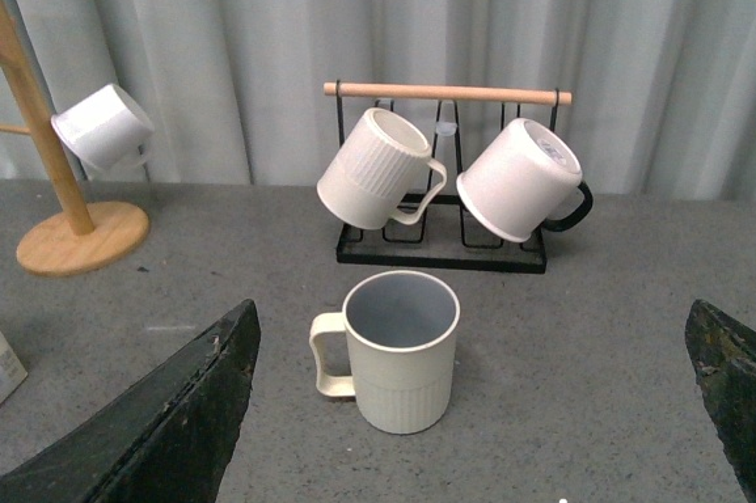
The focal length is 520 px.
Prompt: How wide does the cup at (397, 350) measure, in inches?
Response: Close to 4.1 in.

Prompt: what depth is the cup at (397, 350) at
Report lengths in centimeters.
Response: 34.0 cm from the camera.

